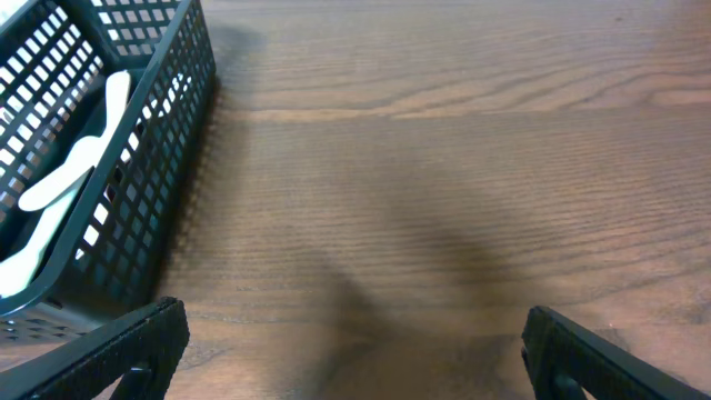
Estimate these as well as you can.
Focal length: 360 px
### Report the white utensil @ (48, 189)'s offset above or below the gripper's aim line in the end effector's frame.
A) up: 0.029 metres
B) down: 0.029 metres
B

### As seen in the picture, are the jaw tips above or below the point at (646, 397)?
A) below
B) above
B

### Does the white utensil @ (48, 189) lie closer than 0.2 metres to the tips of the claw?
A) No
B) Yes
A

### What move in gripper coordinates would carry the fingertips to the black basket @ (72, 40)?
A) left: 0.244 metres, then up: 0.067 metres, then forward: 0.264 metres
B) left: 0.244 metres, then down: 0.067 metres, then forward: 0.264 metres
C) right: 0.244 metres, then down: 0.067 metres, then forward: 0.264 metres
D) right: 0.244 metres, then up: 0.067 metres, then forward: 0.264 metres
A

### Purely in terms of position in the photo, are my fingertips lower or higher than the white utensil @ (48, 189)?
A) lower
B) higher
A

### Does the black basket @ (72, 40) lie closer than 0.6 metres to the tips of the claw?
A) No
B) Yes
B

